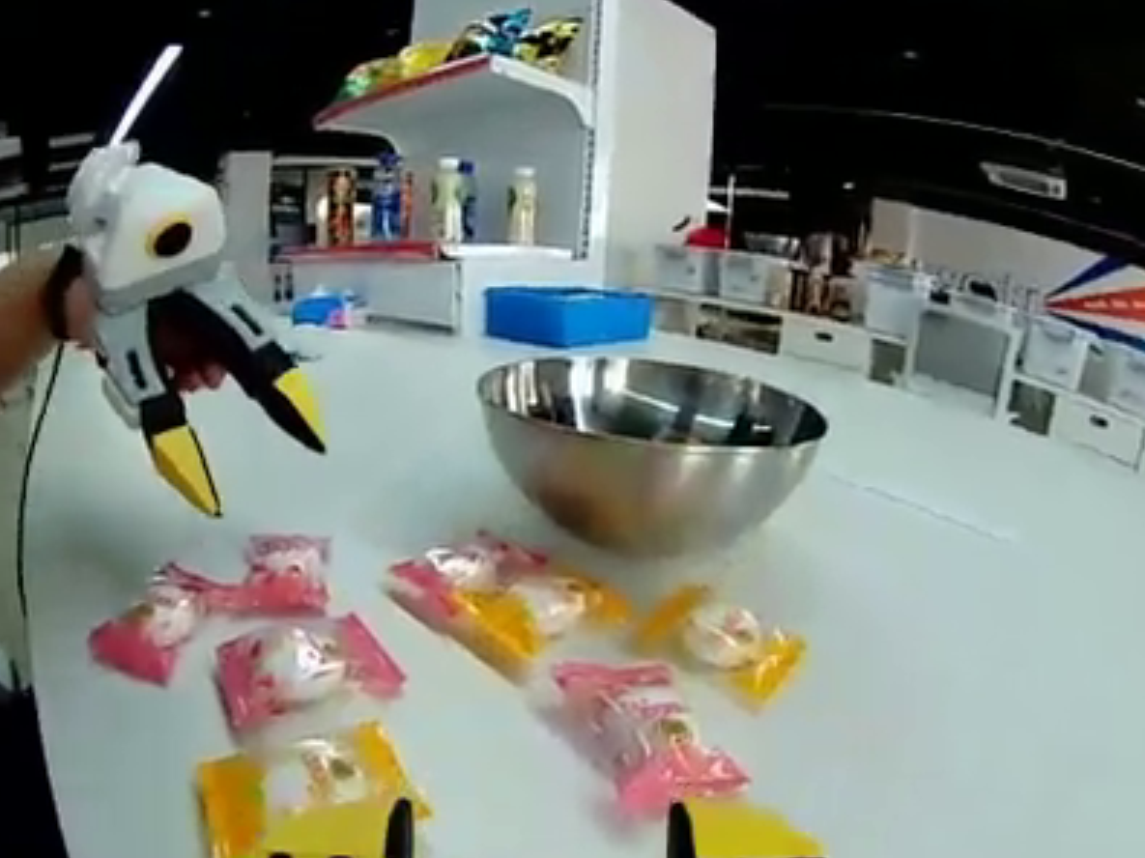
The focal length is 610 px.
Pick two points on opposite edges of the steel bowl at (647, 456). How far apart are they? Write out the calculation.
Real span: about 15.8 cm
Edges: (497, 456), (813, 456)
Span in the image = 813 - 497 = 316 px
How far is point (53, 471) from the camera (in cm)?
43.3
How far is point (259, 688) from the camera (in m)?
0.210
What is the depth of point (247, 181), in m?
6.039
